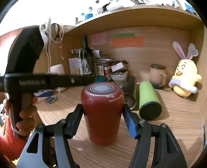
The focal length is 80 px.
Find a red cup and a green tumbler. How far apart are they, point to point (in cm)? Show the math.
Red cup: at (102, 114), depth ≈ 9.1 cm
Green tumbler: at (149, 98), depth ≈ 18.4 cm
Gap in the image plane ≈ 12.4 cm
Depth gap = 18.4 - 9.1 = 9.3 cm
Straight-line distance = √(gap in the image plane² + depth gap²) = √(12.4² + 9.3²) = 15.5 cm
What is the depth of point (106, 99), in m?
0.087
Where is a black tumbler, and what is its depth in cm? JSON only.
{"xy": [129, 82], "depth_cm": 30.6}
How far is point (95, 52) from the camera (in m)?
0.429
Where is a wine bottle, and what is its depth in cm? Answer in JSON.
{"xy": [86, 57], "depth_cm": 40.0}
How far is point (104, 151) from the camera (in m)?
0.125
